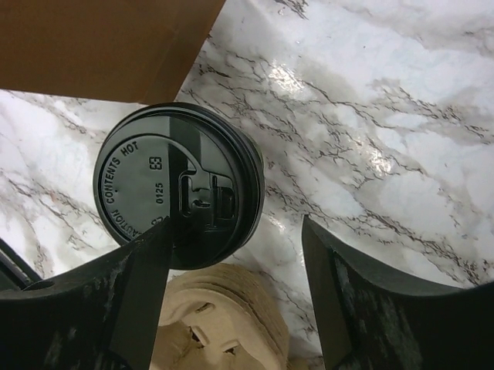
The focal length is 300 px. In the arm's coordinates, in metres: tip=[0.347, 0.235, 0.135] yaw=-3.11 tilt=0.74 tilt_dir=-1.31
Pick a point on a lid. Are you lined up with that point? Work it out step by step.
Lid: at (174, 161)
Where the gripper would land if lowered vertically: (236, 226)
Gap right in the picture: about -0.028 m
Gap up in the picture: about 0.032 m
Picture right, in the arm's axes = (cos(yaw), sin(yaw)) = (cos(-3.11), sin(-3.11)) = (-1.000, -0.032)
Picture up, in the arm's axes = (-sin(yaw), cos(yaw)) = (0.032, -1.000)
Move = gap right * picture right + gap up * picture up = -0.028 * (-1.000, -0.032) + 0.032 * (0.032, -1.000) = (0.029, -0.031) m
New position = tip + move = (0.347, 0.235) + (0.029, -0.031) = (0.376, 0.204) m
Distance to move = sqrt(0.029^2 + (-0.031)^2) = 0.042 m
Lined up (within 0.02 m)? 0.042 >= 0.02, so no
